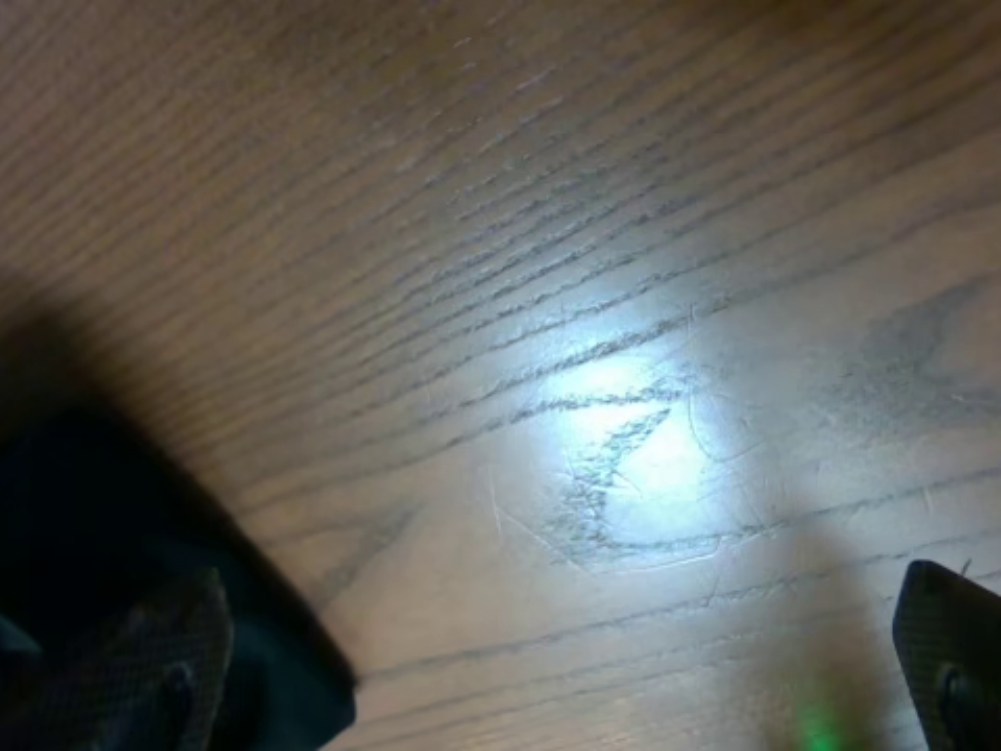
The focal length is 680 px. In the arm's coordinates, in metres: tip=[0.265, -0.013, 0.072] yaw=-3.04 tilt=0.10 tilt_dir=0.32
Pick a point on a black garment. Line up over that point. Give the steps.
Black garment: at (65, 524)
Going straight down, the gripper lands at: (590, 363)
Offset right in the image: about -0.151 m
Offset up in the image: about -0.053 m
Image right, in the arm's axes = (cos(yaw), sin(yaw)) = (cos(-3.04), sin(-3.04)) = (-0.995, -0.101)
Image up, in the arm's axes = (-sin(yaw), cos(yaw)) = (0.101, -0.995)
Move = offset right * image right + offset up * image up = -0.151 * (-0.995, -0.101) + (-0.053) * (0.101, -0.995) = (0.145, 0.068) m
Target = tip + move = (0.265, -0.013) + (0.145, 0.068) = (0.410, 0.055) m
Distance to move = sqrt(0.145^2 + 0.068^2) = 0.160 m
Lined up before moving (within 0.02 m)? 0.160 >= 0.02, so no
